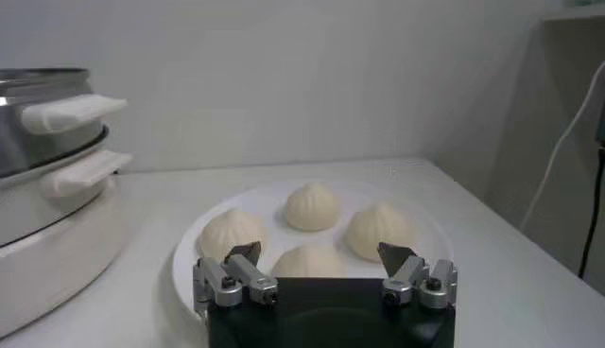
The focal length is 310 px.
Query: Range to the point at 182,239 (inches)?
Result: 14.5 inches
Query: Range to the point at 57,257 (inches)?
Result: 11.1 inches
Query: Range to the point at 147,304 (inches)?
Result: 12.2 inches
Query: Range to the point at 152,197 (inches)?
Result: 20.0 inches
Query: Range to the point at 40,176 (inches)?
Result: 10.1 inches
